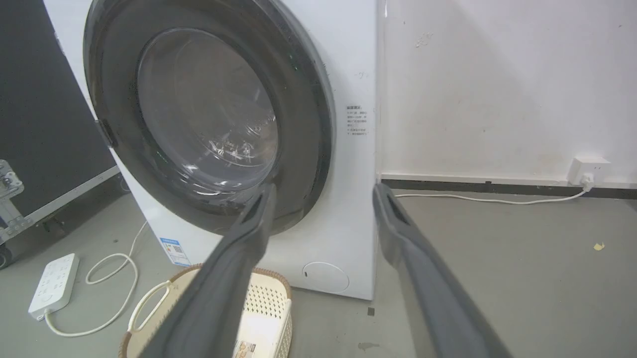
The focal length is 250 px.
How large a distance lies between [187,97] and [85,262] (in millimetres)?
809

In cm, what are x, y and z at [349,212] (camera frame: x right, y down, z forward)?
(5.2, 2.8, 46.6)

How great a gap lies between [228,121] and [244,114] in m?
0.043

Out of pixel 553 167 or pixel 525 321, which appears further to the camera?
pixel 553 167

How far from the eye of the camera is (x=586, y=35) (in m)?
0.609

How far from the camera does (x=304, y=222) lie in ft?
1.665

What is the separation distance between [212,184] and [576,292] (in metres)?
0.907

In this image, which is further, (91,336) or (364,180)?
(91,336)

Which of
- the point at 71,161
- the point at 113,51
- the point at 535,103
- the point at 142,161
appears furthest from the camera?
the point at 71,161

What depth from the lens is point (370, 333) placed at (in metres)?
0.562

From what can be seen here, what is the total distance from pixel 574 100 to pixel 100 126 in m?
1.222

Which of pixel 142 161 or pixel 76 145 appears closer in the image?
pixel 142 161

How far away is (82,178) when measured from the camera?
973 mm

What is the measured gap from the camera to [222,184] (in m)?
0.537

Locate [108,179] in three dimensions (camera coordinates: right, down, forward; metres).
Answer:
(-1.047, -0.088, 1.158)

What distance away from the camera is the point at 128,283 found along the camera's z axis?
733 millimetres

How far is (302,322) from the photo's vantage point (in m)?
0.595

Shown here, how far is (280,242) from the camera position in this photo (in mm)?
558

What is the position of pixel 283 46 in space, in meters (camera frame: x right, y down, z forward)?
(-0.048, -0.188, 0.302)

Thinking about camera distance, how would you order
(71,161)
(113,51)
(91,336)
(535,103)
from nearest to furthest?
1. (113,51)
2. (91,336)
3. (535,103)
4. (71,161)

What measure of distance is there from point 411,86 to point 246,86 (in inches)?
22.83

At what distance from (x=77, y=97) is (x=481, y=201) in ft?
5.312

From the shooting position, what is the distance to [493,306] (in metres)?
0.575
